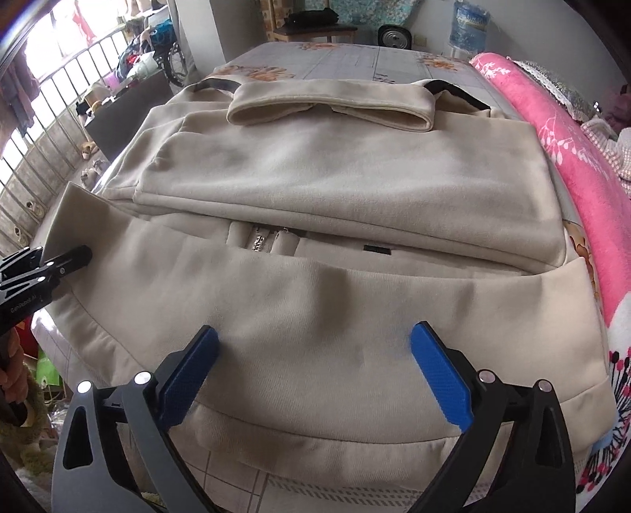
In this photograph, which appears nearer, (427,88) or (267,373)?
(267,373)

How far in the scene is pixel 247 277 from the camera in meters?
0.125

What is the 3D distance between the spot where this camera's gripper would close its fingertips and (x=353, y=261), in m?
0.042

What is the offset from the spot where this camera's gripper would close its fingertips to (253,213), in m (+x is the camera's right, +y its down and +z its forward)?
(-0.036, -0.065, 0.012)

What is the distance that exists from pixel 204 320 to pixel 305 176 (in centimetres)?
10.9

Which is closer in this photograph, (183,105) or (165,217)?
(165,217)

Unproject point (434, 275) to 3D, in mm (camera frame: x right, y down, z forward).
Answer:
(67, 8, 122)

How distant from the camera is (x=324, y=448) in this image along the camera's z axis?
0.286ft

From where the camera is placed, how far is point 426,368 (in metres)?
0.089

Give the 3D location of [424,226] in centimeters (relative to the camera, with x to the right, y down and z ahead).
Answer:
(6.2, -1.9, 12.3)

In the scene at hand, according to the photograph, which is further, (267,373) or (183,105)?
(183,105)

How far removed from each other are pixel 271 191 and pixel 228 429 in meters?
0.132

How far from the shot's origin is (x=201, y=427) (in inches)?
3.48

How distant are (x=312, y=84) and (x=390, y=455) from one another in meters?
0.293

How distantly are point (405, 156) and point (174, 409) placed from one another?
20.2 centimetres

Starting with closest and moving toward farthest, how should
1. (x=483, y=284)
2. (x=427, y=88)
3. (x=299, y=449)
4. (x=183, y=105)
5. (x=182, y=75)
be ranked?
(x=299, y=449)
(x=483, y=284)
(x=427, y=88)
(x=183, y=105)
(x=182, y=75)

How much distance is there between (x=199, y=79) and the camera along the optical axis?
1288mm

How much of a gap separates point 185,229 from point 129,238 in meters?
0.056

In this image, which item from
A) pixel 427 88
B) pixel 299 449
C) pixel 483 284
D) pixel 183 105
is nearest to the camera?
pixel 299 449

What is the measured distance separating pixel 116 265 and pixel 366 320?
0.180m

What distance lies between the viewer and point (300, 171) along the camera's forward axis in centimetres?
15.9

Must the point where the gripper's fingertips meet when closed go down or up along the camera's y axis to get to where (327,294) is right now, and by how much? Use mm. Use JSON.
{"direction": "up", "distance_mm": 20}

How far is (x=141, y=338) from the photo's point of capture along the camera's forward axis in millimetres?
116

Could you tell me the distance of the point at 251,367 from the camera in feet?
0.344

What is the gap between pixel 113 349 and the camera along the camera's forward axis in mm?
106

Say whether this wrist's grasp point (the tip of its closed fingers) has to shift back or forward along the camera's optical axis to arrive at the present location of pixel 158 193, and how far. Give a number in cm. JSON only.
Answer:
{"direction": "forward", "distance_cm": 2.6}

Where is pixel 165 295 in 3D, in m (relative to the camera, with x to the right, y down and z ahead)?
(-0.090, 0.021, 0.128)
